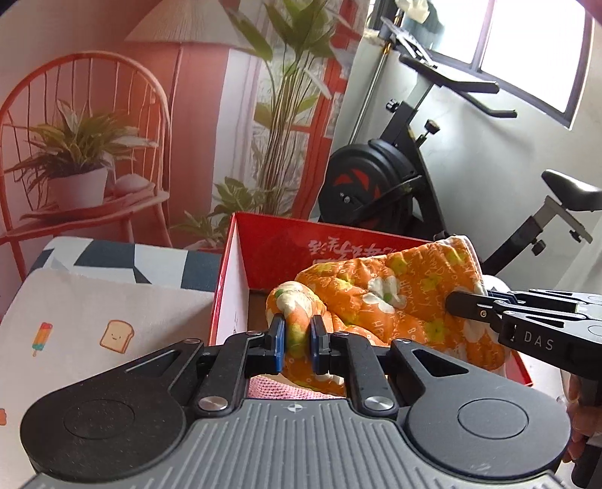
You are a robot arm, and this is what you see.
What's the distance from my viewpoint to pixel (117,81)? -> 381 mm
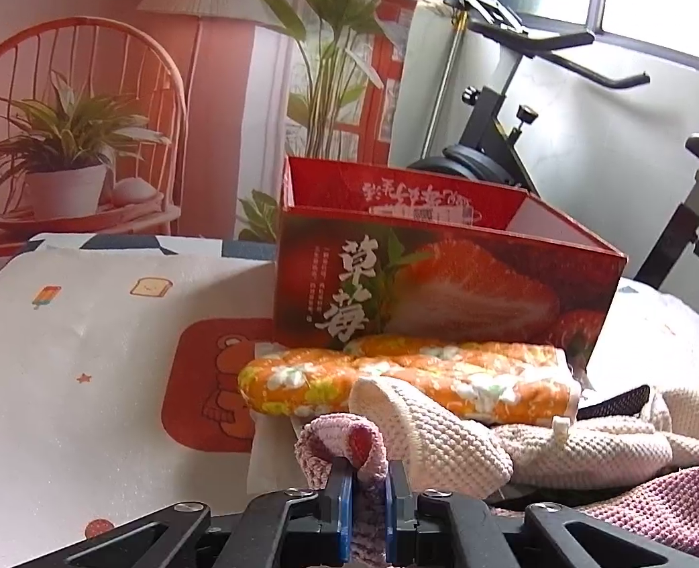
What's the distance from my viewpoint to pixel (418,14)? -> 1432 mm
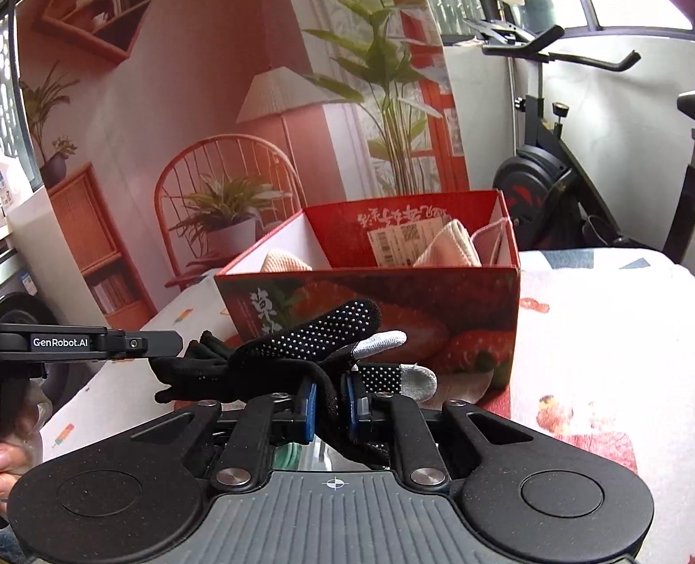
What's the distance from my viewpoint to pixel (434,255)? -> 312 mm
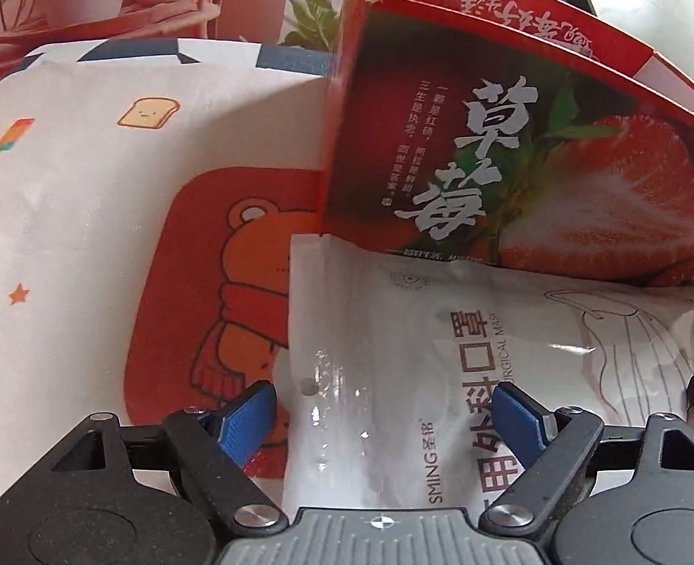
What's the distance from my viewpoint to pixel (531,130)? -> 159 mm
